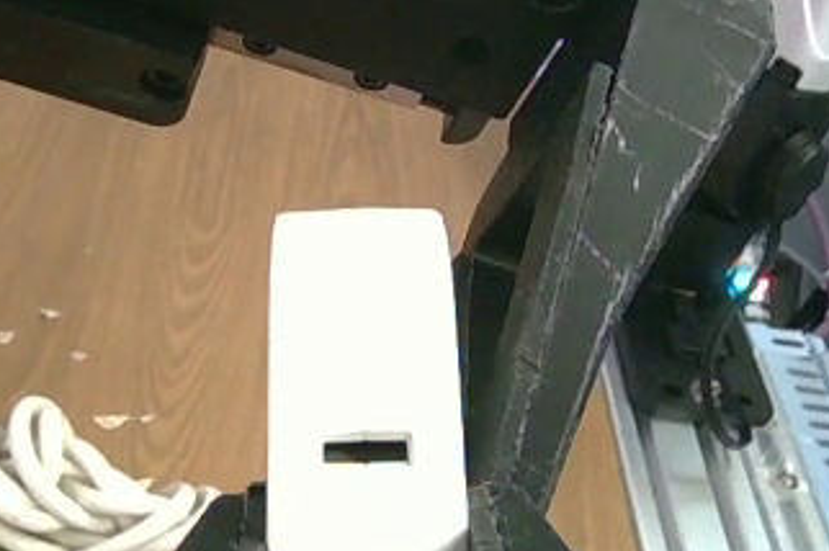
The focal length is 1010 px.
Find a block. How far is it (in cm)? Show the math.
Pixel: (361, 338)
Edge pixels: (266, 504), (467, 504)
Span in the image = 467 - 266 = 201 px
True span ~ 1.6 cm
Distance from the camera = focal length * true span / span in the image = 1010 * 1.6 / 201 = 8.0 cm
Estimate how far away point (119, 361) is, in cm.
42.8
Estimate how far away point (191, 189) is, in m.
0.522
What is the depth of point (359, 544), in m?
0.079
